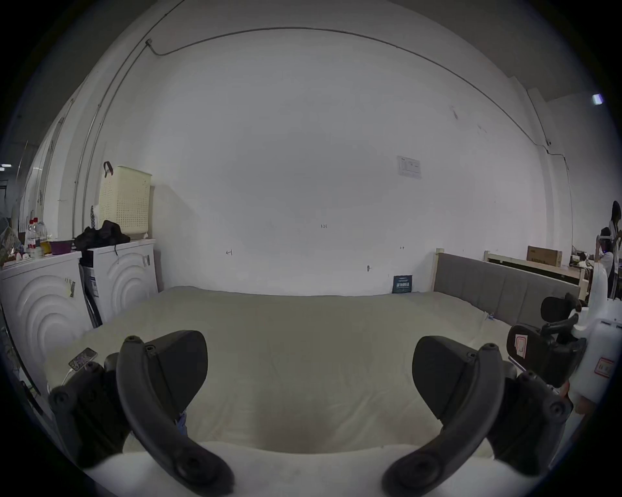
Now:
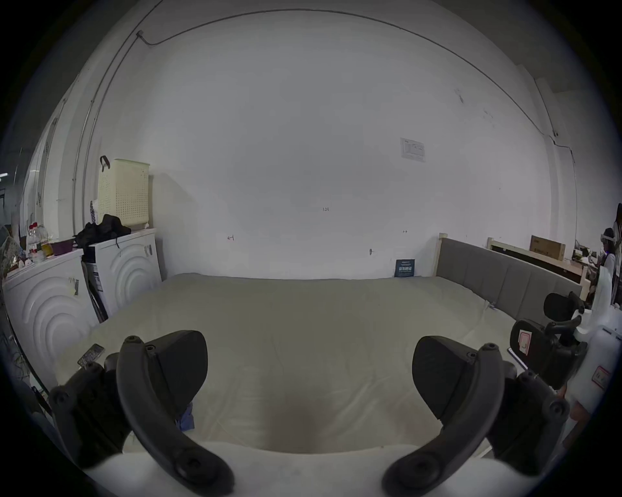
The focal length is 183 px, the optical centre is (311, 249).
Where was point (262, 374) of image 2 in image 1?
[259, 387]
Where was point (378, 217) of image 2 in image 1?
[375, 234]
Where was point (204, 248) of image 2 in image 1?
[202, 262]
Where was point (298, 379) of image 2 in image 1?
[296, 392]
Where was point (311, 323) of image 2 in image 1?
[308, 338]
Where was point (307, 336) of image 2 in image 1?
[305, 350]
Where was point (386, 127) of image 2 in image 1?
[383, 146]
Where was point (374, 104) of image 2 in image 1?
[371, 123]
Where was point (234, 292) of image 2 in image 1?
[231, 306]
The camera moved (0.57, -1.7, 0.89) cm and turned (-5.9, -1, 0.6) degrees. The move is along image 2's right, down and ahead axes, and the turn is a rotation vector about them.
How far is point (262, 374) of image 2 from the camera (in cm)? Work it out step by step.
Same point in image 1: (259, 387)
Lens distortion: too large to triangulate
Depth ~ 43.4 cm
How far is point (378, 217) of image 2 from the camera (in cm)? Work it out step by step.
Same point in image 1: (375, 234)
Lens distortion: small
With the camera's turn undone = (375, 234) rotated by (5.9, 1, -0.6) degrees = (379, 214)
Disparity in y = 214 - 217 = -3 px, too small to triangulate
Depth ~ 122.2 cm
